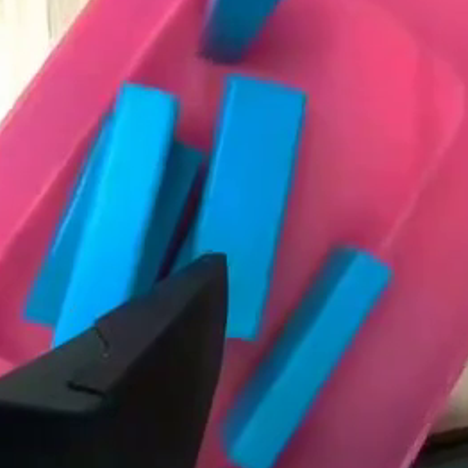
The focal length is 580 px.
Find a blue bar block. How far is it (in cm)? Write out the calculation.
Location: (281, 393)
Edge pixels: (277, 343), (328, 377)
Size in the image = √((328 - 277)² + (377 - 343)²) = 61 px
Physical size ≈ 1.9 cm
Depth = focal length · physical size / size in the image = 580 · 1.9 / 61 = 18.1 cm
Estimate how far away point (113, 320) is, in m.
0.075
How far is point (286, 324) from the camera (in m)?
0.193
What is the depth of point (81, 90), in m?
0.175
